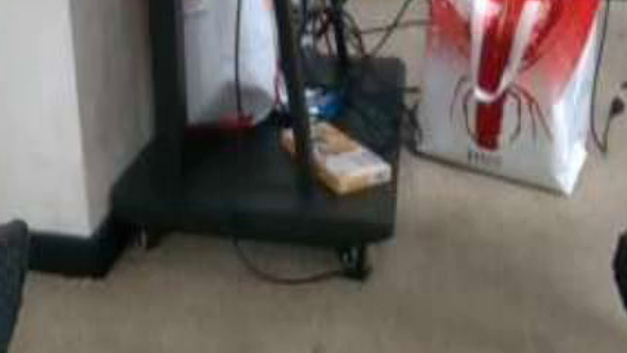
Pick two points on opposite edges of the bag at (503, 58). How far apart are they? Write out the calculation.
Actual size ≈ 27.4 cm
Endpoints: (427, 49), (594, 69)
Apparent size = √((594 − 427)² + (69 − 49)²) = 168 px
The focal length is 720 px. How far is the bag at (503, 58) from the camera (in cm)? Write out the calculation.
Distance from the camera = focal length × actual size / apparent size = 720 × 27.4 / 168 = 117.4 cm
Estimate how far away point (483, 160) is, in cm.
126.8
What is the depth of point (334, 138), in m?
1.14
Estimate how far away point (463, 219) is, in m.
1.15
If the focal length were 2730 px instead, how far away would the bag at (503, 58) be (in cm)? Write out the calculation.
Distance from the camera = focal length × actual size / apparent size = 2730 × 27.4 / 168 = 445.2 cm
